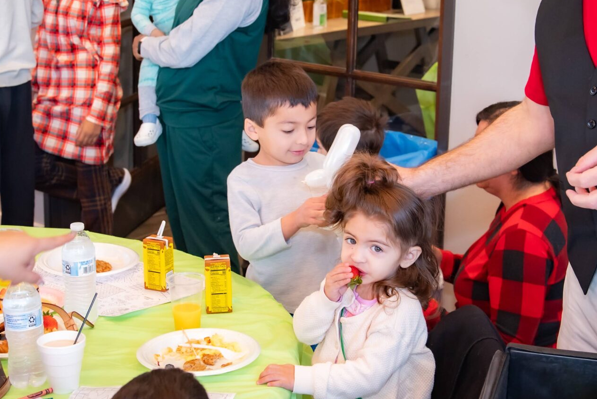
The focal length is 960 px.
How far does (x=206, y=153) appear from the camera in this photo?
319 cm

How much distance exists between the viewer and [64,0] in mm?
3660

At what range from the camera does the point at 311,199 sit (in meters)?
2.22

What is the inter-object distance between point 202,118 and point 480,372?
1610 mm

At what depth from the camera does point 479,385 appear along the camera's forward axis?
1829 mm

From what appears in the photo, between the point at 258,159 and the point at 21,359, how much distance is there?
3.17 ft

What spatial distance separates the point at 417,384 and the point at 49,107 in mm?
2302

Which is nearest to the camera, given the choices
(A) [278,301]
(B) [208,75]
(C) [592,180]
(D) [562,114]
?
(C) [592,180]

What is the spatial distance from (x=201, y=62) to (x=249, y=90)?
2.34 feet

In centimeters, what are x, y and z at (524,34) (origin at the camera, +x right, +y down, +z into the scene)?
(72, -53, 302)

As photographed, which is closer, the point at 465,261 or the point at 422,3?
the point at 465,261

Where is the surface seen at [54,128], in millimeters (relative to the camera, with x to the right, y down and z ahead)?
(-964, -281, 3812)

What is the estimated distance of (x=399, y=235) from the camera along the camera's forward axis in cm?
190

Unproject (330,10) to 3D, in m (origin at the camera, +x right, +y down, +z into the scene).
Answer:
(0.12, -0.71, 3.55)

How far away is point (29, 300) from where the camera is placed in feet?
5.79

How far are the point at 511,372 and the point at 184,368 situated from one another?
60 centimetres

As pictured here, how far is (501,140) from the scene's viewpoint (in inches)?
79.3

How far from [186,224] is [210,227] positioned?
0.30ft

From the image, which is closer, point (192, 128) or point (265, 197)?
point (265, 197)

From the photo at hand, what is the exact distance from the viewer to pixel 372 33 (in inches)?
137

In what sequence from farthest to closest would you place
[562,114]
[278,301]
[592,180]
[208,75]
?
1. [208,75]
2. [278,301]
3. [562,114]
4. [592,180]

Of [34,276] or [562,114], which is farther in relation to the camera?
[562,114]

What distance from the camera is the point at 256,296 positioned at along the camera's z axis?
2225mm
